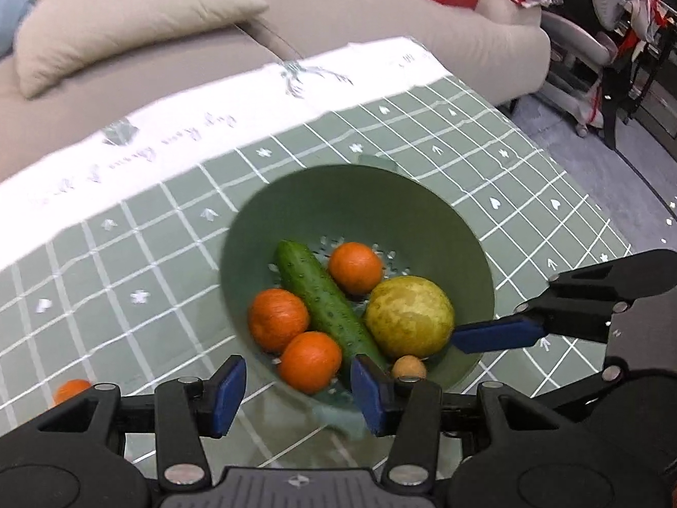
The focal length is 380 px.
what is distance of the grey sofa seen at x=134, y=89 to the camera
484 millimetres or so.

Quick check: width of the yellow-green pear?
Around 68 millimetres, I'd say.

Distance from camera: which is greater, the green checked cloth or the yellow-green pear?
The green checked cloth is farther.

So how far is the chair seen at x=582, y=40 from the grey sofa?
Approximately 1558 millimetres.

